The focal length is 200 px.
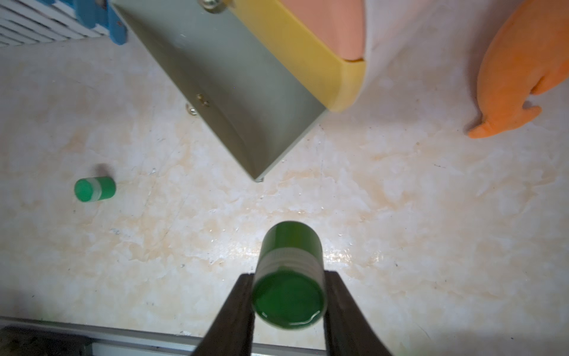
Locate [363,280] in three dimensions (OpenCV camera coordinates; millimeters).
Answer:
(102, 131, 265)

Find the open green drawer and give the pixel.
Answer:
(240,92)

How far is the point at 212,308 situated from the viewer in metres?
0.304

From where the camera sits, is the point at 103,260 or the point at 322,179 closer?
the point at 322,179

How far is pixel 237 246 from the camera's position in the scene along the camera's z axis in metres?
0.291

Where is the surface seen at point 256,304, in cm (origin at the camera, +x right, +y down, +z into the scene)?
(-1.2, 4.8, 8.0)

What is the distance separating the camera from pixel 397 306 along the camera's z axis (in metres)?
0.260

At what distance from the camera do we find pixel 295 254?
0.083m

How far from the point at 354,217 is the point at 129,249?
35.5 centimetres

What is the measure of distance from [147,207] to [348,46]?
0.349 metres

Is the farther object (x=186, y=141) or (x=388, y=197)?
(x=186, y=141)

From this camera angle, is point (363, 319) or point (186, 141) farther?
point (186, 141)

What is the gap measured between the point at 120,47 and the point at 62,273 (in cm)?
37.0

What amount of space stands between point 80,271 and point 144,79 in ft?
1.055

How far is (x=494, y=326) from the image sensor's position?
9.59 inches

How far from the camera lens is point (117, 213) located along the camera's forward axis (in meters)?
0.321

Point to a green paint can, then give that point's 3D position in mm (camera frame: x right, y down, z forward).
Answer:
[289,246], at (1, 29, 87)

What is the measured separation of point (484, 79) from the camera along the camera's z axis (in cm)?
20.6

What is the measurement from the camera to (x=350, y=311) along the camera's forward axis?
6.9 cm
